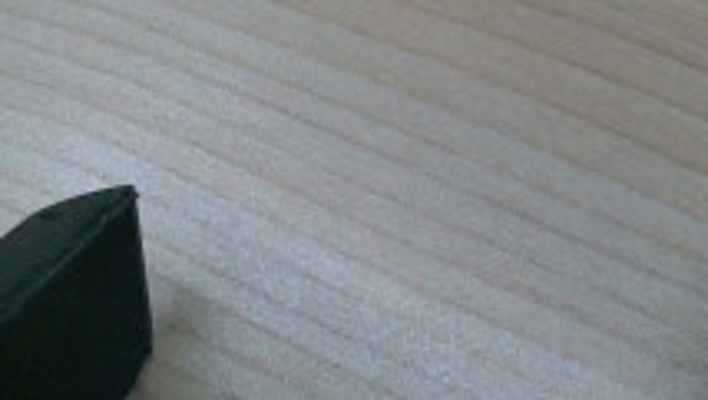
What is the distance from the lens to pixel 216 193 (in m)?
0.111

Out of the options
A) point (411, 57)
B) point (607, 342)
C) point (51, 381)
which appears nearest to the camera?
point (51, 381)

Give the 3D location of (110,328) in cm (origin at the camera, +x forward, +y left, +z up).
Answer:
(7.9, 2.6, -1.4)

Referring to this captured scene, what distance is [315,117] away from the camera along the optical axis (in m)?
0.116

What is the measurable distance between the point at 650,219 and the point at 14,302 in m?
0.084

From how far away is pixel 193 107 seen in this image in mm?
118

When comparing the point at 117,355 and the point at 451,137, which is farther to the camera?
the point at 451,137

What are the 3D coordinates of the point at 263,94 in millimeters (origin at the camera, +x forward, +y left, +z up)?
(118, 15, 17)

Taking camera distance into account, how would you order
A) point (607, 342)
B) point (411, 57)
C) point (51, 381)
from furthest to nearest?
1. point (411, 57)
2. point (607, 342)
3. point (51, 381)

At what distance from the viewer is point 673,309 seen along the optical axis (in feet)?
0.324

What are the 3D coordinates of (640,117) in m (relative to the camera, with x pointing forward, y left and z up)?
(0.112, -0.046, 0.013)

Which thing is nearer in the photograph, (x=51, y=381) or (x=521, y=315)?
(x=51, y=381)

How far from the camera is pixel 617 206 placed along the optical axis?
0.346 feet

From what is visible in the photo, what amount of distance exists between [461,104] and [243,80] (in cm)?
3.6

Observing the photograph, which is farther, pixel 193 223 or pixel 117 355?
pixel 193 223

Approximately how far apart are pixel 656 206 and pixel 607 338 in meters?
0.022

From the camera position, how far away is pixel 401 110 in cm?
11.5

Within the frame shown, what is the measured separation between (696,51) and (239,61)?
0.077m

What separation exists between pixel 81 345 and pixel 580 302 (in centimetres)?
6.4

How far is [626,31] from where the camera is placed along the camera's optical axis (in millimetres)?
119

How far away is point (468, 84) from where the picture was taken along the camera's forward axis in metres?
0.117

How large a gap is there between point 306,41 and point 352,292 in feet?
0.148

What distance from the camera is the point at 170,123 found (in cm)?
11.7
